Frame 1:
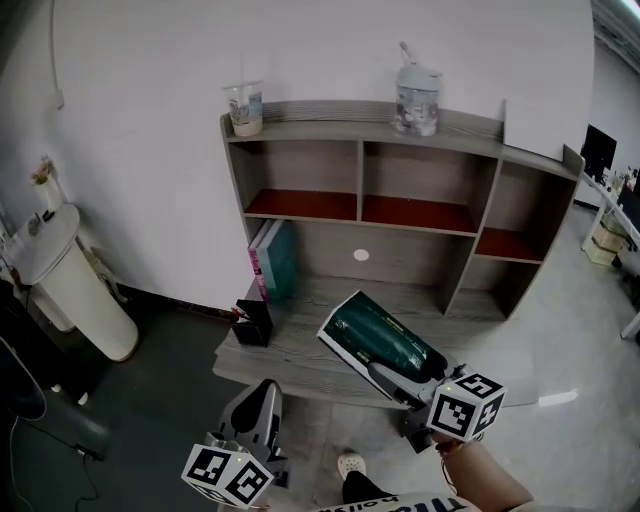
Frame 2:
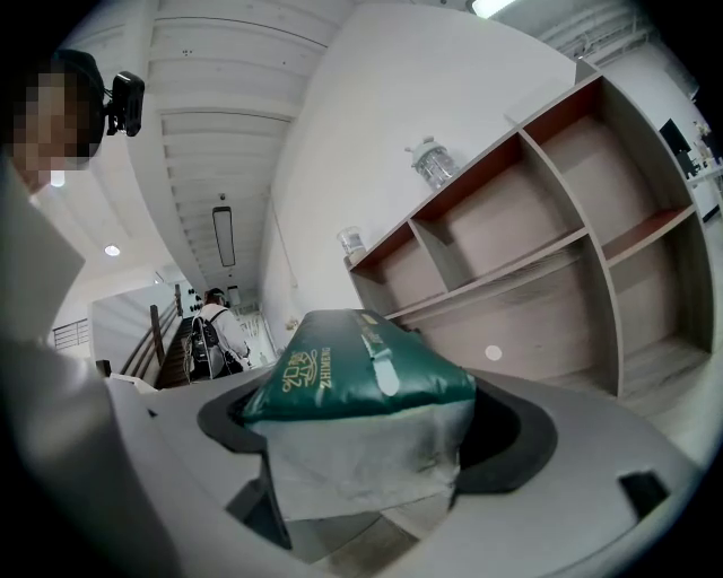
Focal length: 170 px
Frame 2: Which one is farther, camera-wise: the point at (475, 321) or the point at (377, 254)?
The point at (377, 254).
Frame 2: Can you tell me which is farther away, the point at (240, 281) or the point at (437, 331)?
The point at (240, 281).
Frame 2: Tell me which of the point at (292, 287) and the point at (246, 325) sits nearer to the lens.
The point at (292, 287).
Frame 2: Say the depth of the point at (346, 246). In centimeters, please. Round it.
60cm.
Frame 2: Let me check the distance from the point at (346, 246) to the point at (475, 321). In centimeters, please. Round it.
49cm.
